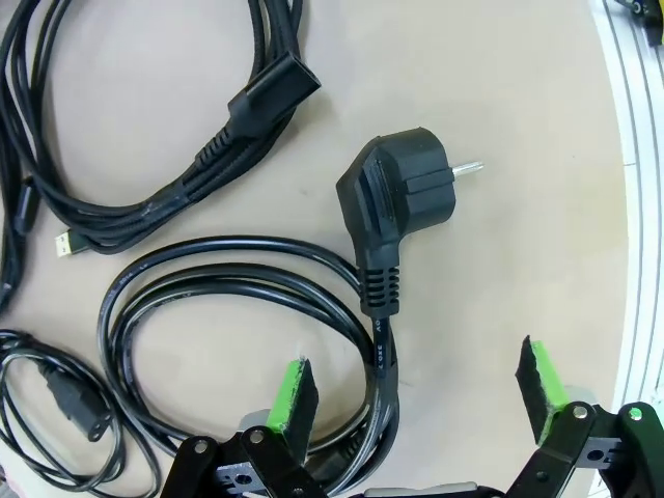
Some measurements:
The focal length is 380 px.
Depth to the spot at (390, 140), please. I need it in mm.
125 millimetres

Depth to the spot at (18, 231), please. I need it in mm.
162 millimetres

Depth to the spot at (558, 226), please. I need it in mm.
156 millimetres

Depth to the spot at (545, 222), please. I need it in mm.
156 millimetres

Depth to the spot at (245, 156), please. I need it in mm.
142 millimetres

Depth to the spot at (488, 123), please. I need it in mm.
147 millimetres

